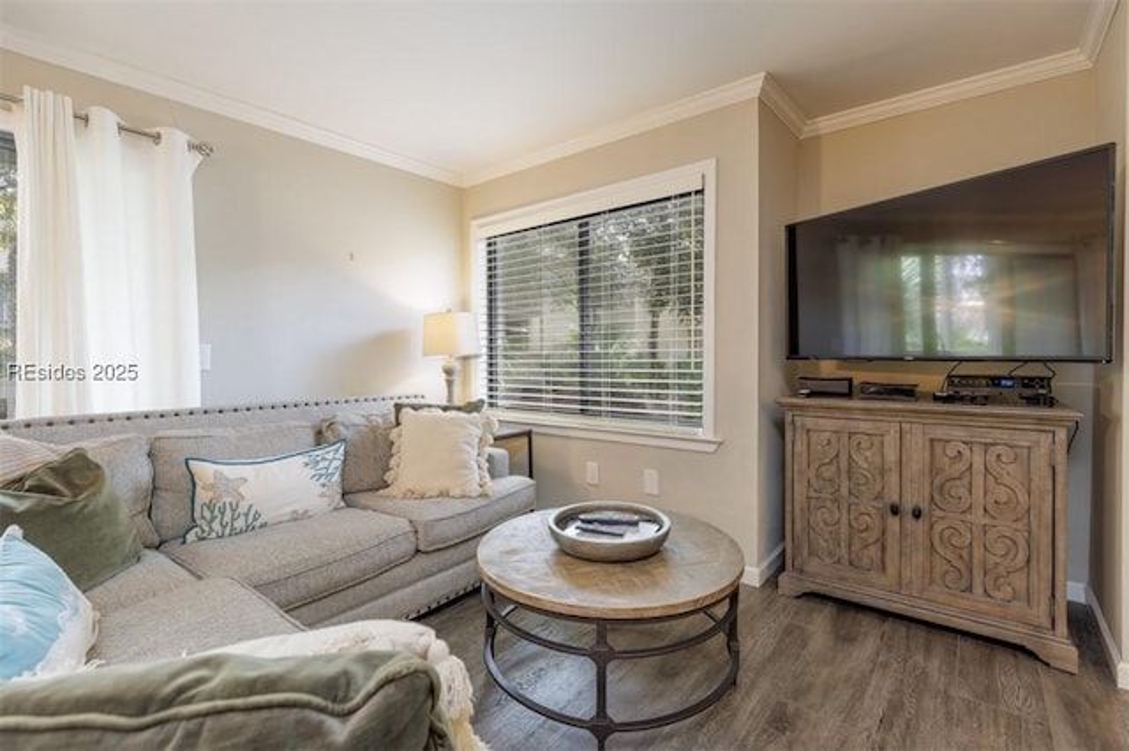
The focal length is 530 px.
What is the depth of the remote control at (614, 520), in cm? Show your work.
Edges: (577, 517), (640, 522)
True size across the view ≈ 23.2 cm
Size in pixels = √((640 - 577)² + (522 - 517)²) = 63 px
Distance = focal length · true size / size in pixels = 530 · 23.2 / 63 = 195.2 cm
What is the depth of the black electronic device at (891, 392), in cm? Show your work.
Edges: (859, 389), (917, 392)
True size across the view ≈ 26.5 cm
Size in pixels = √((917 - 859)² + (392 - 389)²) = 58 px
Distance = focal length · true size / size in pixels = 530 · 26.5 / 58 = 242.2 cm
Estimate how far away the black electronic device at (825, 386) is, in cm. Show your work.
Edges: (797, 386), (853, 386)
True size across the view ≈ 27.5 cm
Size in pixels = 853 - 797 = 56 px
Distance = focal length · true size / size in pixels = 530 · 27.5 / 56 = 260.3 cm
